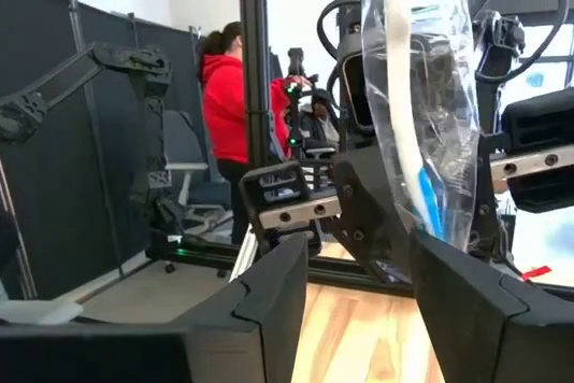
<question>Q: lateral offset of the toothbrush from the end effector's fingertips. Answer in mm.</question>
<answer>right by 15</answer>
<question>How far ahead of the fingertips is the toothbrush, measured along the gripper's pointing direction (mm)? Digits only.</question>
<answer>6</answer>
